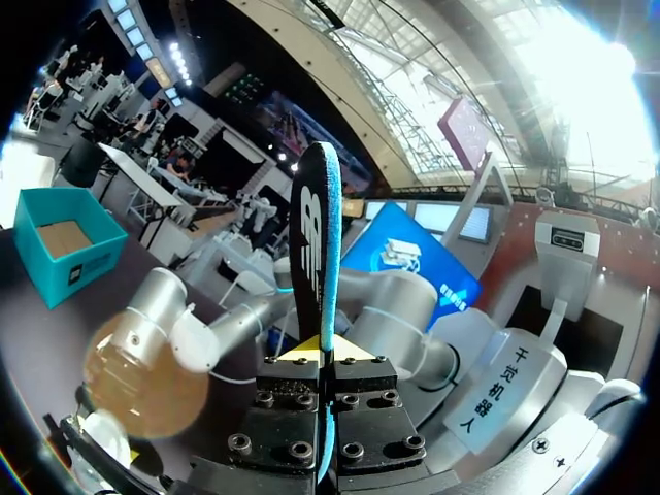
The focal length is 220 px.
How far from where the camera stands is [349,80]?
14.937 ft

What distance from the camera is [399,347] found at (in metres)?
0.310

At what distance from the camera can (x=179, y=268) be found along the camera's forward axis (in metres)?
2.307

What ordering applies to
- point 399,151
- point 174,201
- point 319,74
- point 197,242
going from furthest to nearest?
1. point 399,151
2. point 319,74
3. point 197,242
4. point 174,201

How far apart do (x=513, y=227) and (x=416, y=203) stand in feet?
6.655

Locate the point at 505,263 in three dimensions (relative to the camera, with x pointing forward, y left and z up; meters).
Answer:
(1.743, -1.877, -0.113)

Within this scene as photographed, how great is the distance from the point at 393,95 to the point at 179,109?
6.204 meters

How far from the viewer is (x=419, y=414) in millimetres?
395

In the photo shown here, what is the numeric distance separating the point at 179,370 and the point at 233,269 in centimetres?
291.1

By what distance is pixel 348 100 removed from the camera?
4807mm

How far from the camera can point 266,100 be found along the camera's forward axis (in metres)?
4.976

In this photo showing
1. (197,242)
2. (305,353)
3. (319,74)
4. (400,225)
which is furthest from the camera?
(319,74)

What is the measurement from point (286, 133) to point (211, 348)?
6.321 metres

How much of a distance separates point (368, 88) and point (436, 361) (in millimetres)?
6410

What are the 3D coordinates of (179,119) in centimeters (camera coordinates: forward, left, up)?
(448.6, 443.8, 400.5)

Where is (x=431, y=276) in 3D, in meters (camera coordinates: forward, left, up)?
(1.388, -0.716, -0.167)

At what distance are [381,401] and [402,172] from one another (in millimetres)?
6331

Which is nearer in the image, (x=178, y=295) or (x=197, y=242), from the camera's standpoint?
(x=178, y=295)

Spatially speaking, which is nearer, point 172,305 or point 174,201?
point 172,305

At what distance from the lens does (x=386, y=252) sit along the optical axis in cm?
140.3

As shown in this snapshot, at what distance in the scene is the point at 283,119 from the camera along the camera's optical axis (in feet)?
17.382

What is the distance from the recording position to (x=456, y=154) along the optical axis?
1686mm
